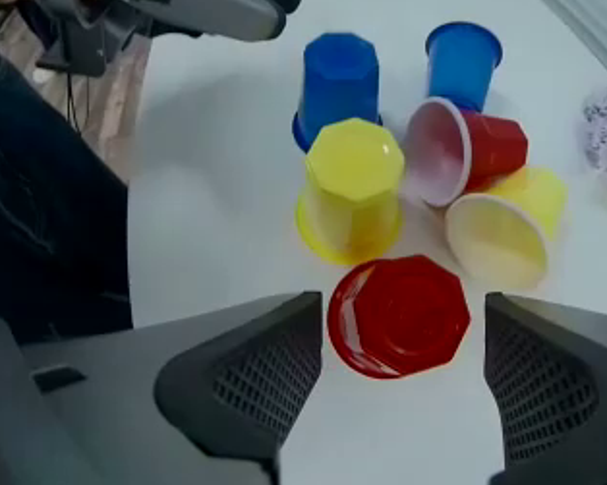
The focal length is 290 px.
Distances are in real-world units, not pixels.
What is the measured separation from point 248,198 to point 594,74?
459 millimetres

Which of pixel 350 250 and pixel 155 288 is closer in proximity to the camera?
pixel 350 250

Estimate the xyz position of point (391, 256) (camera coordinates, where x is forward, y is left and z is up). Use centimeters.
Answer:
(19.9, -5.9, -1.1)

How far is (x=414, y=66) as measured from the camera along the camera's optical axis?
0.24 metres

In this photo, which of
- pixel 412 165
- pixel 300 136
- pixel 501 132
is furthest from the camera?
pixel 300 136

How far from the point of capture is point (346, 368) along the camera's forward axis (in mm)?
187

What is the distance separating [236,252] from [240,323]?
0.14 meters

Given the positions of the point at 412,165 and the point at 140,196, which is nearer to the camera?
the point at 412,165

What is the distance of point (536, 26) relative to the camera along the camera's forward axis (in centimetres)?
24.7

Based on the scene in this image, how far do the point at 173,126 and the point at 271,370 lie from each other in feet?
0.77

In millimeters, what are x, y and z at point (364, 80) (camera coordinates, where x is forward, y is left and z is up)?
(147, -30, 91)

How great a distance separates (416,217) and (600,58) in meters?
0.42

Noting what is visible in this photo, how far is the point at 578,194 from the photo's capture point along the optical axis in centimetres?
18.6

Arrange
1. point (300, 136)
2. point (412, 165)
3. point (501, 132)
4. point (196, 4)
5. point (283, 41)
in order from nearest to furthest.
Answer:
point (196, 4)
point (501, 132)
point (412, 165)
point (300, 136)
point (283, 41)

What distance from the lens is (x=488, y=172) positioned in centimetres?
15.3

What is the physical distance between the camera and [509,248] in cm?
14.4

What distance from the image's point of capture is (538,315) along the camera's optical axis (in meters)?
0.06

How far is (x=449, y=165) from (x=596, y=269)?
6.47 inches

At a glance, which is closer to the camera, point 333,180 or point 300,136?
point 333,180

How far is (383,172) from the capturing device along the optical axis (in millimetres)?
130

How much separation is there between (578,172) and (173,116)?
15.12 inches

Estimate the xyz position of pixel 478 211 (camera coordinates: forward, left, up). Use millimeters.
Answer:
(147, -98, 13)

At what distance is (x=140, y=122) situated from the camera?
0.25 metres
